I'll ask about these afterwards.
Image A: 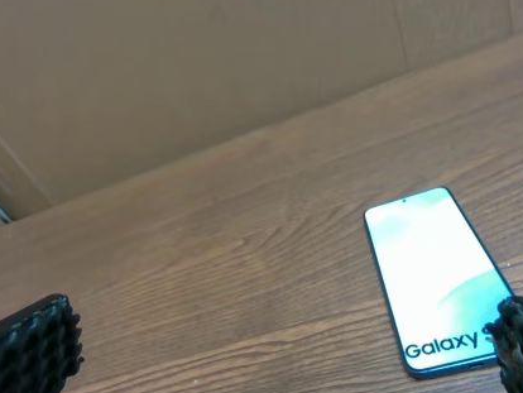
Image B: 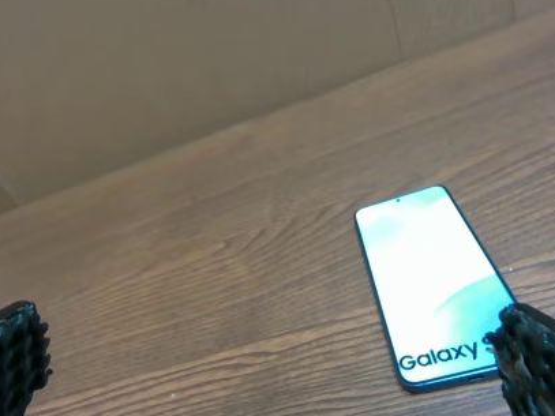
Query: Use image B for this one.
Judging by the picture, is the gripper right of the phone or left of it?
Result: Left.
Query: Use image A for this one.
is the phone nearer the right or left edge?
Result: Right.
